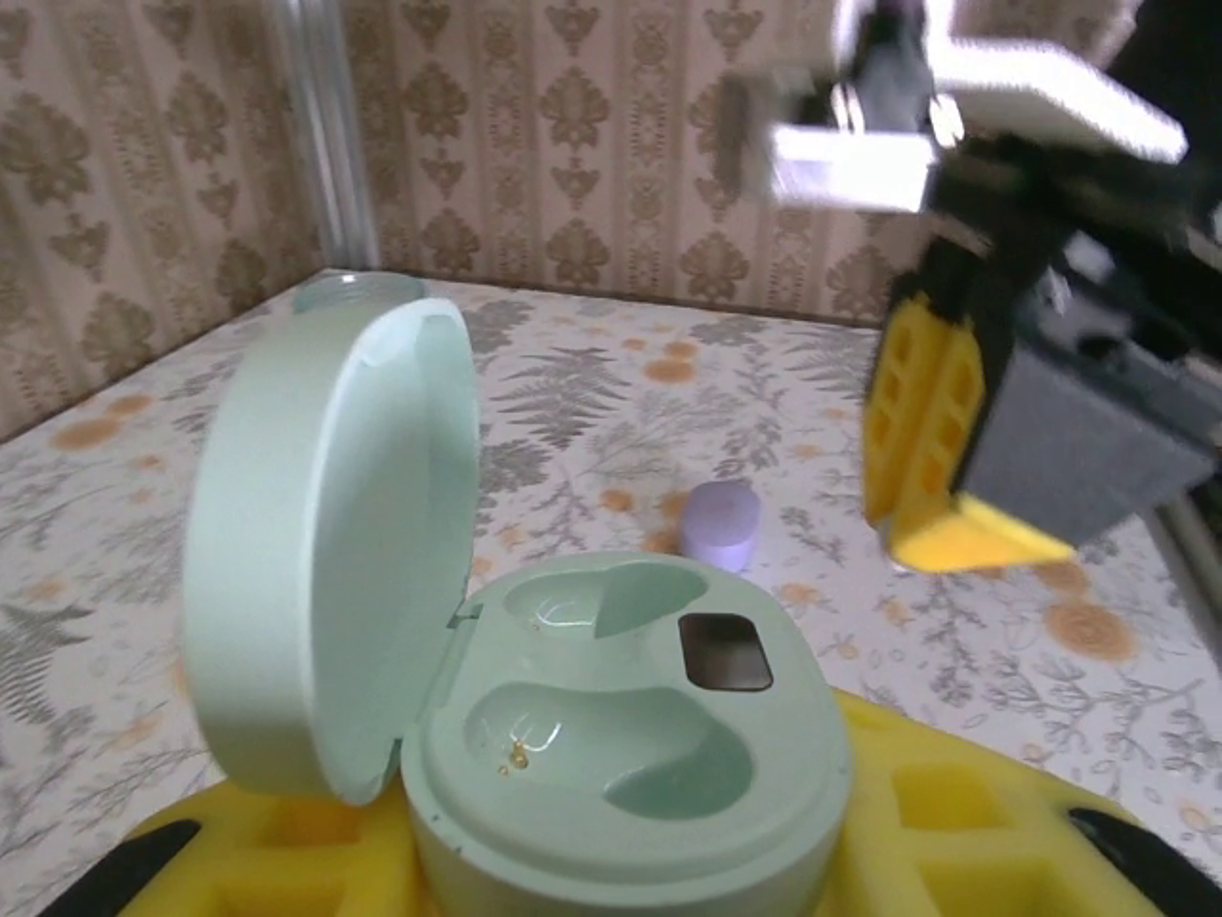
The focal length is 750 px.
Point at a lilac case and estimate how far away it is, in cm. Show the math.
Pixel: (724, 526)
Endpoints: (683, 517), (756, 529)
Size in the image = sqrt((756 - 683)^2 + (529 - 517)^2) = 74 px
Physical size: about 3.8 cm
Depth = focal length * physical size / size in the image = 750 * 3.8 / 74 = 38.5 cm
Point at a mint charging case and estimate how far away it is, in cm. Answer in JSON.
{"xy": [631, 767], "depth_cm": 6.7}
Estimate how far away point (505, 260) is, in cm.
78.6
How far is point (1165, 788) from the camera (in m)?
0.285
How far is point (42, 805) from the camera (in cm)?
27.5
